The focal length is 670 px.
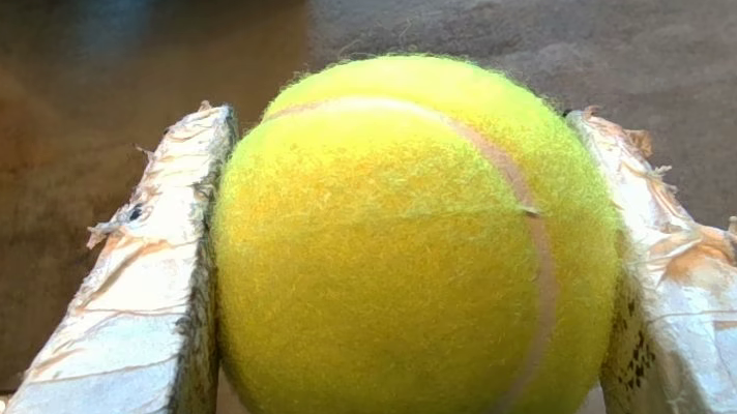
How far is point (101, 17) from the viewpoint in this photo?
867 mm

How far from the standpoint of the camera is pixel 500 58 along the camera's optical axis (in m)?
0.826

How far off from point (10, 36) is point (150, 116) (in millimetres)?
247

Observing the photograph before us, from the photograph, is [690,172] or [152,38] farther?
[152,38]

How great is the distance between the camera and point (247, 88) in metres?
0.817

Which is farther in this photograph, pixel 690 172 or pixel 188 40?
pixel 188 40

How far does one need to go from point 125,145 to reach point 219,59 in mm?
161

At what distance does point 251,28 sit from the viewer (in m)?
0.853

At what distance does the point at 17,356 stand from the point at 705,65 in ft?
2.823

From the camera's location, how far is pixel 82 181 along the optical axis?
77.3 centimetres

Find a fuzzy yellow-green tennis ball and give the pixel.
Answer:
(404,272)

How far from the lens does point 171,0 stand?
34.45 inches

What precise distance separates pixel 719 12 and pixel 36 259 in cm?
88.6

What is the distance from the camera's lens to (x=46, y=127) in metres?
0.803

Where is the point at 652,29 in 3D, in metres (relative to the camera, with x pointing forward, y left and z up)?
(0.839, -0.356, 0.224)

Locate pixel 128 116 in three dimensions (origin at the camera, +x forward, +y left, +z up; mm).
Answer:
(808, 300, 113)

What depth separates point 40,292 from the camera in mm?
723
